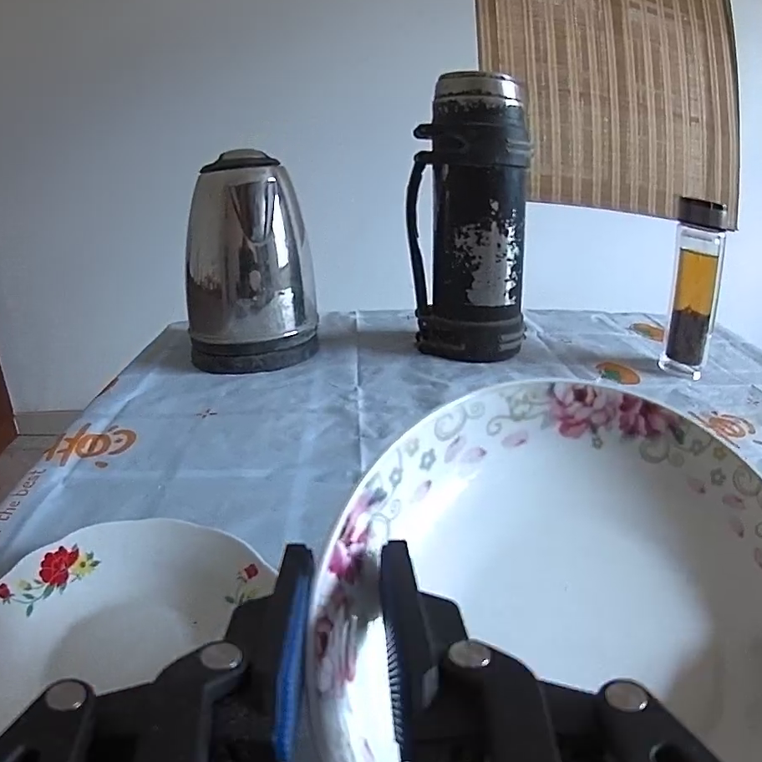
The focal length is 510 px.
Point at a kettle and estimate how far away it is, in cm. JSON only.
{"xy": [251, 266], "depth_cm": 52.8}
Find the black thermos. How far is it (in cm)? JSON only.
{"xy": [473, 225], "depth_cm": 50.1}
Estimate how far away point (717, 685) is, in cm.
11.6
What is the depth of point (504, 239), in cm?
50.5
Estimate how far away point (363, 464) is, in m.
0.382
